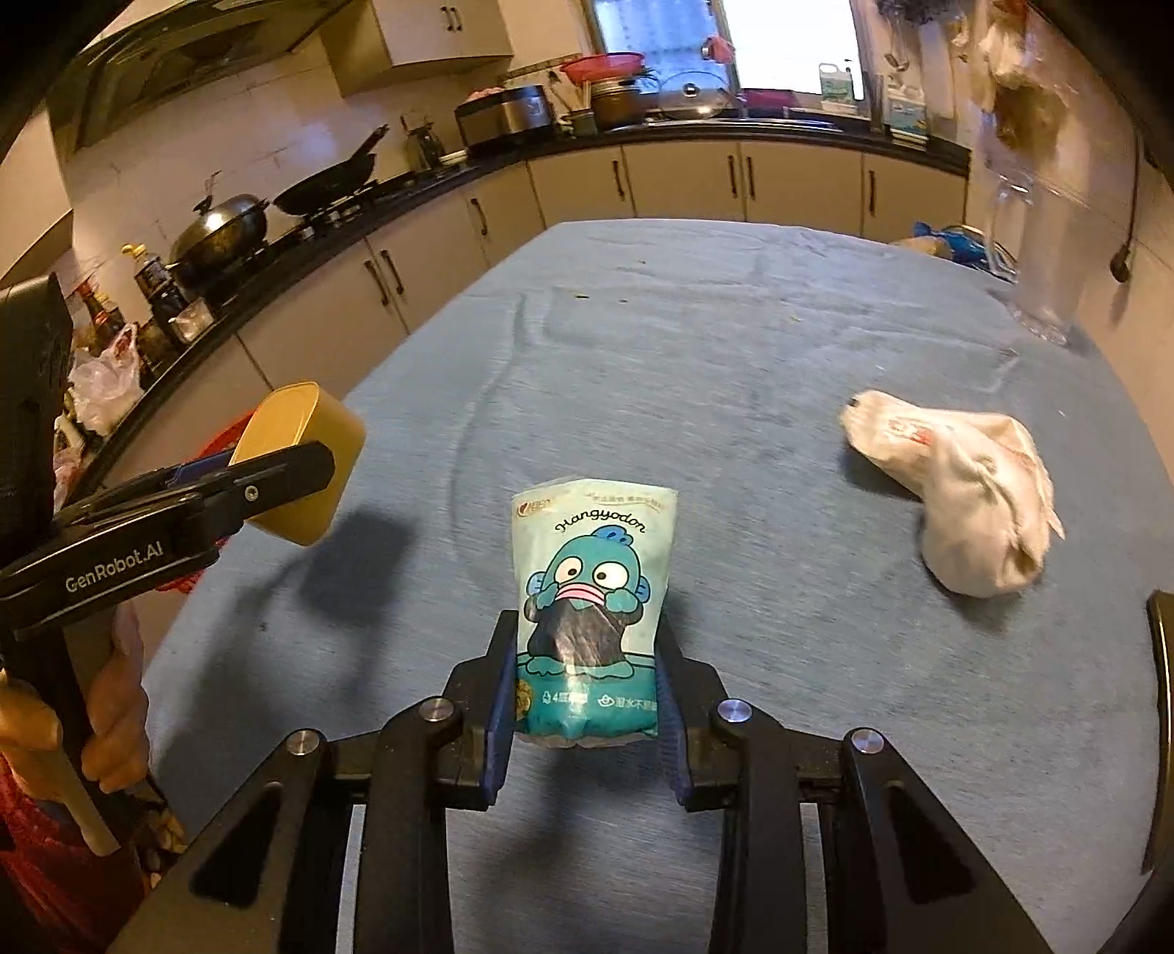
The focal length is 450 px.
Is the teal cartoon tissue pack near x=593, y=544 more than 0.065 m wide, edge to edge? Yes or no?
no
